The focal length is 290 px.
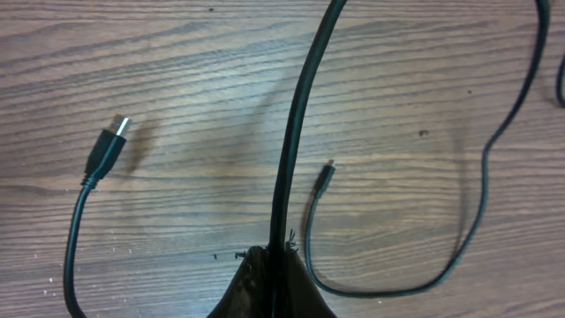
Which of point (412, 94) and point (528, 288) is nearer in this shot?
point (412, 94)

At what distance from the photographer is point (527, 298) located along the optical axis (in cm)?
29.3

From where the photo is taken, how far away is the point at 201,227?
244 millimetres

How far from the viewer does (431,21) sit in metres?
0.262

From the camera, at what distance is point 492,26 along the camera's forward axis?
0.270 m

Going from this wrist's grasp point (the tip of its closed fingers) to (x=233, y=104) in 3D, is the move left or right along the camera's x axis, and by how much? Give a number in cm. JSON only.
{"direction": "left", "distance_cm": 3.9}

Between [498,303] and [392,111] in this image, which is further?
[498,303]

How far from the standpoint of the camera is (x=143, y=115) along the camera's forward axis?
0.233m

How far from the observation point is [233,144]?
24.4cm

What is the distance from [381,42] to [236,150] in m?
0.162

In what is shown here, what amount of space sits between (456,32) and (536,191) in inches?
7.06

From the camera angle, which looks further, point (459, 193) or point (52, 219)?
point (459, 193)

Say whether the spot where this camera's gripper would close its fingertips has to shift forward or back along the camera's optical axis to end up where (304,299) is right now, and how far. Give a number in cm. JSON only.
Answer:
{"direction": "back", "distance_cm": 3.4}

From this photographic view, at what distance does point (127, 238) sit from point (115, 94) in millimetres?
118

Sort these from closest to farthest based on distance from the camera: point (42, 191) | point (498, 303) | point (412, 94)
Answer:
point (42, 191) → point (412, 94) → point (498, 303)

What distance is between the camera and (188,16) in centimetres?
23.3

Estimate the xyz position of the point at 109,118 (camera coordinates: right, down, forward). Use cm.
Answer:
(-13.7, -3.1, 22.9)

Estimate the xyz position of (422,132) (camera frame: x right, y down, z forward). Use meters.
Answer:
(0.133, -0.023, 0.267)

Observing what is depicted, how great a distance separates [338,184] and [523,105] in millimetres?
203

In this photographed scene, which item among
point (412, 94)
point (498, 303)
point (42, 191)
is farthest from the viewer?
point (498, 303)

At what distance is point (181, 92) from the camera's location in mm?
236

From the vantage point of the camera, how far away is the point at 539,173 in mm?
286

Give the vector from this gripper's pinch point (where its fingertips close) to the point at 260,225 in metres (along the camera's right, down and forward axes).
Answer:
(-0.017, 0.025, 0.156)

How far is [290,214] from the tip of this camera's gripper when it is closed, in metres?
0.160

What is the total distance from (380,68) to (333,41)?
5.0 centimetres

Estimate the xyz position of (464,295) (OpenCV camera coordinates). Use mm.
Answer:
(184, 137, 283)

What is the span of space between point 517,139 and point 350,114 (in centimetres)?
17.6
